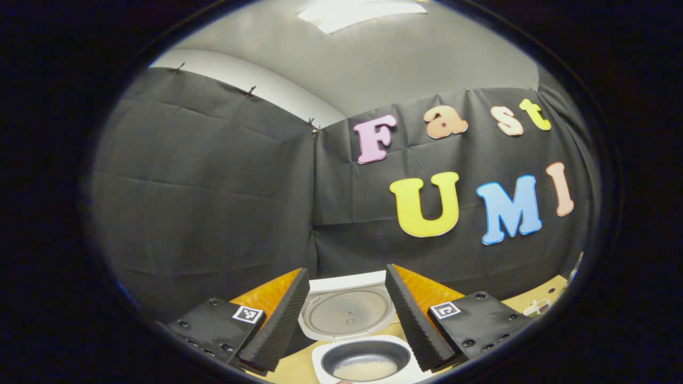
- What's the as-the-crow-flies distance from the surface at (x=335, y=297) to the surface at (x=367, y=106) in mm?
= 3052
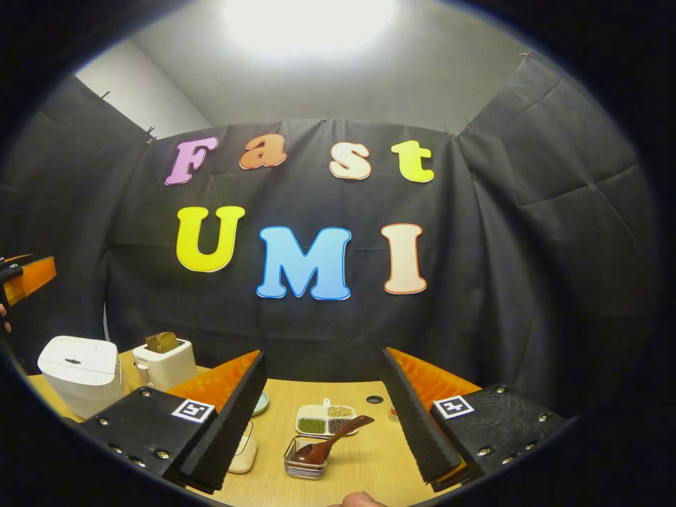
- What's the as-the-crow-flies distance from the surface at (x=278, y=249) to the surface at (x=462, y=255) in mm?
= 751
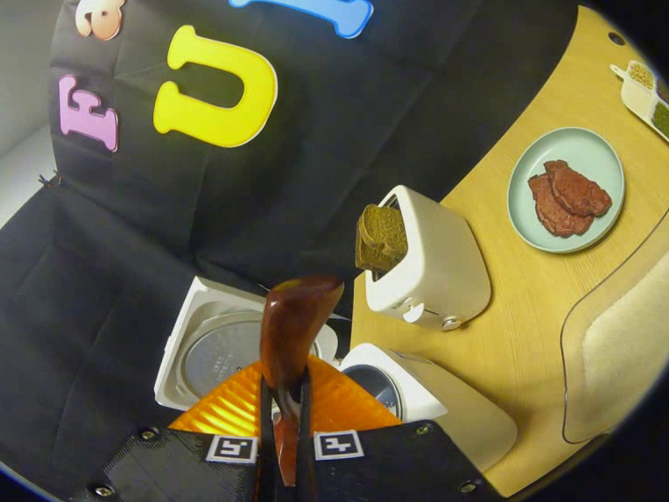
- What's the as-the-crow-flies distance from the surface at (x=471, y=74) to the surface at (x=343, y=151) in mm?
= 352
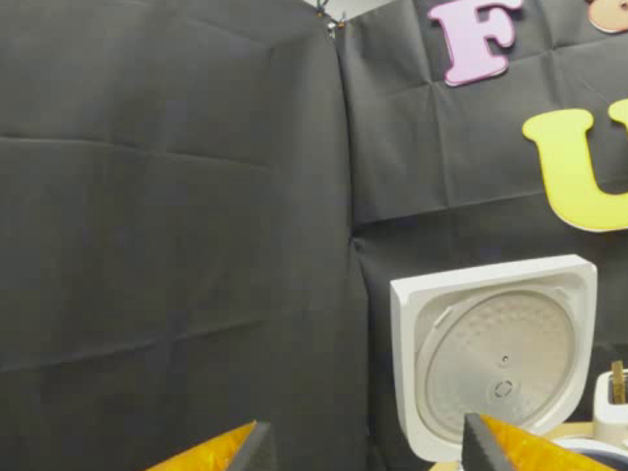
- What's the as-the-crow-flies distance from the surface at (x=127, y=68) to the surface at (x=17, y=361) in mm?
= 656
